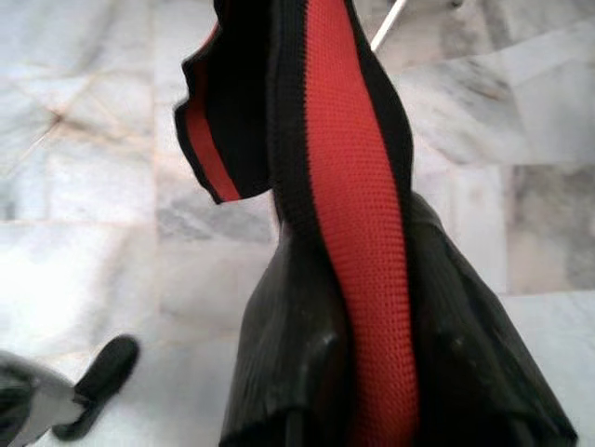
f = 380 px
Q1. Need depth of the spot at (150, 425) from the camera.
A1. I'd say 68.3 cm.

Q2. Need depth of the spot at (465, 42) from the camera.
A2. I'd say 104.1 cm.

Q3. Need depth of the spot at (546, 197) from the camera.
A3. I'd say 89.7 cm.

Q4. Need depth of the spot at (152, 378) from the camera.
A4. I'd say 71.1 cm.

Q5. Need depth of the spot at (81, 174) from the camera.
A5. I'd say 85.1 cm.

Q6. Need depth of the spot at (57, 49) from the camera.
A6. I'd say 95.5 cm.

